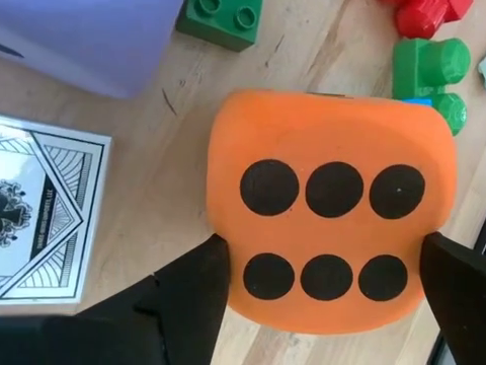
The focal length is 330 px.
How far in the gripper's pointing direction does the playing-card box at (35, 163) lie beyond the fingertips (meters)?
0.011 m

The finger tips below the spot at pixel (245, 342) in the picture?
no

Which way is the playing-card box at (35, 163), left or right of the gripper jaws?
left

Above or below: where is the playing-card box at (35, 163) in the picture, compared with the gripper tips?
above

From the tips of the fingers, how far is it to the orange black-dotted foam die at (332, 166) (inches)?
1.2 in

